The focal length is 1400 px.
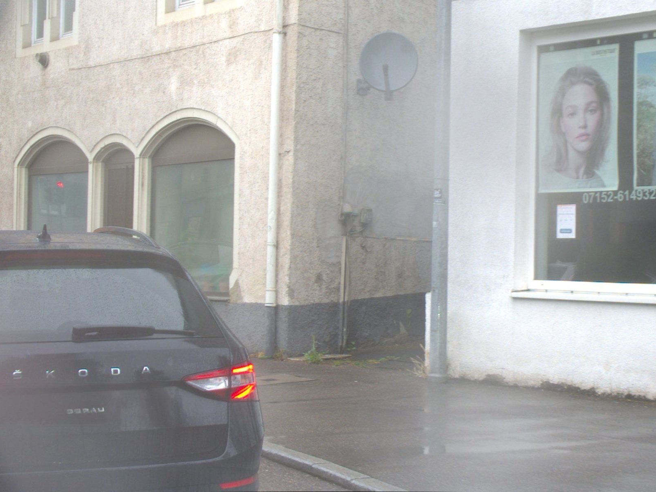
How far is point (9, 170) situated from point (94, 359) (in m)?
16.9

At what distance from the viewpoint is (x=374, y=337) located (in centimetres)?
1636

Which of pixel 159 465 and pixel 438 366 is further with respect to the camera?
pixel 438 366

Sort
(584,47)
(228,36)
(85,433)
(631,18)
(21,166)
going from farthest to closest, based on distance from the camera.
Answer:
(21,166) > (228,36) > (584,47) > (631,18) > (85,433)

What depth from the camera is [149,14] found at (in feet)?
60.2

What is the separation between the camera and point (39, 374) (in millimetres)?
5148

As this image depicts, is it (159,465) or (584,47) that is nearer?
(159,465)

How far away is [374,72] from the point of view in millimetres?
15904

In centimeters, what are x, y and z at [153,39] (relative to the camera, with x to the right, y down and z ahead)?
(-226, -265, 1814)

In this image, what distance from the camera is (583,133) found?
41.3 ft

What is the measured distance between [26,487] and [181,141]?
13045 millimetres

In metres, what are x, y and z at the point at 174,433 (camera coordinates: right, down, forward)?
(-0.58, 0.71, 5.32)

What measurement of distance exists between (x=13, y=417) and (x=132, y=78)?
547 inches

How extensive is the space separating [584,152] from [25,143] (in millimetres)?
10993

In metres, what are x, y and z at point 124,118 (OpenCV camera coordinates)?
(-2.72, -1.69, 18.77)

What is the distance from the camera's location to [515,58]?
1294 centimetres

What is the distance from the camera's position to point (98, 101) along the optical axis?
63.5 feet

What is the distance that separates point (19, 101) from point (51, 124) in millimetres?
1263

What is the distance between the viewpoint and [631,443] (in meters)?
11.9

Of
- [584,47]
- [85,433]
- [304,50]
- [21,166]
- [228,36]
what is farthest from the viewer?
[21,166]

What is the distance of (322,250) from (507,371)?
3.43 meters

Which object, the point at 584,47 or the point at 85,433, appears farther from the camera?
the point at 584,47

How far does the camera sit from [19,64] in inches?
843
